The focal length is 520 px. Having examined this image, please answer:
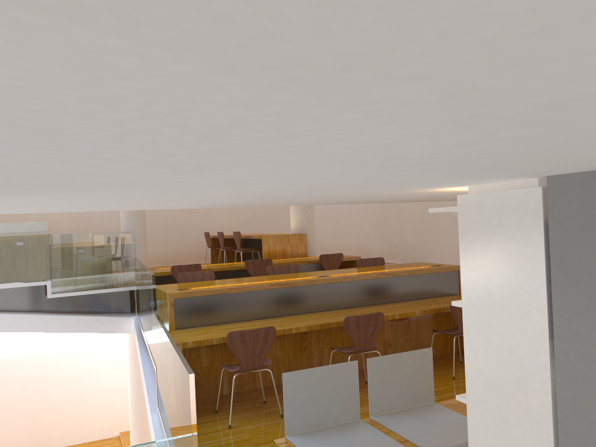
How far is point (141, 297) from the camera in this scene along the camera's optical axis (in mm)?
6069

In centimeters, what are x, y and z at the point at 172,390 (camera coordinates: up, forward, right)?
(-103, 321, -77)

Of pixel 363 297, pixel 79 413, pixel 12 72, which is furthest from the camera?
pixel 79 413

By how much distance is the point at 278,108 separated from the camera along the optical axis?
0.46m

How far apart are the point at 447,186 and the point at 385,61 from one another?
1446mm

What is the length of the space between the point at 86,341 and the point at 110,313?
3726mm

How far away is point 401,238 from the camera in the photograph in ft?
29.8

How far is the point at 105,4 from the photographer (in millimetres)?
234

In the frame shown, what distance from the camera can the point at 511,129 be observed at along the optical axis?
2.07ft

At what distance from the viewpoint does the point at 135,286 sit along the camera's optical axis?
7298mm

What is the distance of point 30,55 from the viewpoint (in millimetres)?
296

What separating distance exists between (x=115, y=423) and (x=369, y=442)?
31.0 feet

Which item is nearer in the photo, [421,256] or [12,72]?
[12,72]

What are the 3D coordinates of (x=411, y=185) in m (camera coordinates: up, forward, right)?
(0.12, 1.60, 0.35)

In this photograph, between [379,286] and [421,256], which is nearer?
[379,286]

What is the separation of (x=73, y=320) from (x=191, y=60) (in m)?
7.31

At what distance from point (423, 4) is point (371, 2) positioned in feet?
0.09

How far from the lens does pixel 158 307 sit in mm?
4851

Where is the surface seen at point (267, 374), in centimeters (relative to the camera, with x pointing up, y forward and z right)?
(-136, 470, -28)

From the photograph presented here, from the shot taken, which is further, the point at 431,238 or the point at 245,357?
the point at 431,238

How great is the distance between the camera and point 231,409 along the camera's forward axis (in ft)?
12.4

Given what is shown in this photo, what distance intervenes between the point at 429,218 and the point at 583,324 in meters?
7.15

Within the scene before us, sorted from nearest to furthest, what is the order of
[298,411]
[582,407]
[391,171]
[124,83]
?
1. [124,83]
2. [391,171]
3. [582,407]
4. [298,411]
